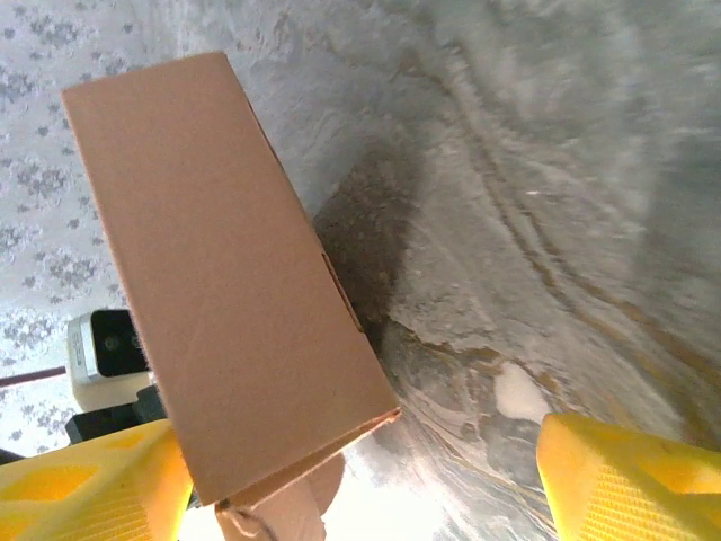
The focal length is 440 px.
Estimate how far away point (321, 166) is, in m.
0.18
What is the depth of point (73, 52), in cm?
54.7
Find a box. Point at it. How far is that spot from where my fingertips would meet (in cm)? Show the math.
Where the fingertips would meet: pixel (367, 437), depth ≈ 9.3 cm
Box: pixel (272, 380), depth ≈ 8.6 cm
Forward = object depth − fingertip depth = 8.6 − 9.3 = -0.7 cm
Right of the fingertips ≈ -1.9 cm
Down from the fingertips ≈ -1.4 cm
Straight-line distance = √(forward² + right² + down²) = √((-0.7)² + (-1.9)² + (-1.4)²) = 2.5 cm
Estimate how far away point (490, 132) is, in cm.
9.6
